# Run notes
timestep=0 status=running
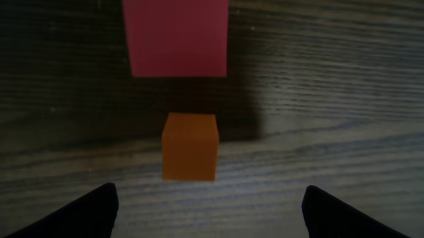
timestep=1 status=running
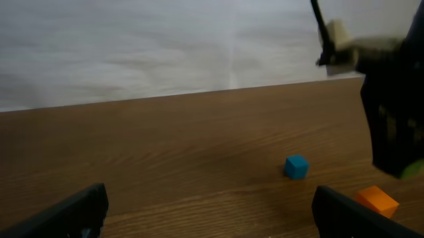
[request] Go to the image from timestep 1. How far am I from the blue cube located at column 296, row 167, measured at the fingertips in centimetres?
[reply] 28.4
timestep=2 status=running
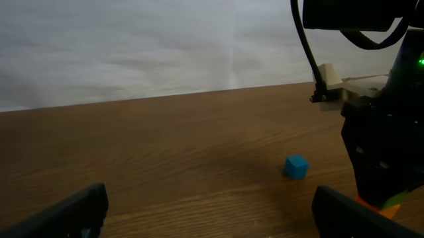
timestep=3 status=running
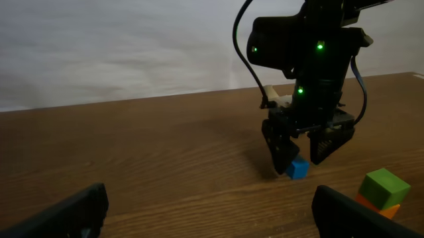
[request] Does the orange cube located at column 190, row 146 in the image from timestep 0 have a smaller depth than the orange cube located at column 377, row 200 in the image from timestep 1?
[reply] yep
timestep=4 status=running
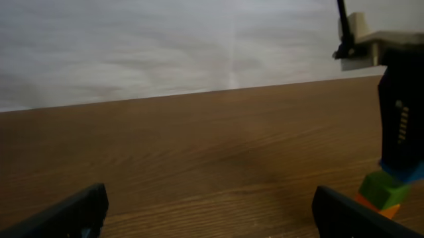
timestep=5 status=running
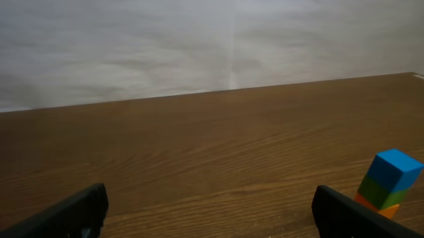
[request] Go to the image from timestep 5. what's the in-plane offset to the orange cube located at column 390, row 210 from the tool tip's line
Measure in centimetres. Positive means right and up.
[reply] [19.7, -11.8]
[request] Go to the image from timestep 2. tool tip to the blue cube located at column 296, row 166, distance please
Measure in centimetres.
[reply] 28.4
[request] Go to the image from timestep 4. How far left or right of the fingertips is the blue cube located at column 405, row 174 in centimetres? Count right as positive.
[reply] 17.3
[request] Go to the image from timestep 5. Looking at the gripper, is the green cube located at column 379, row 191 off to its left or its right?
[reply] right
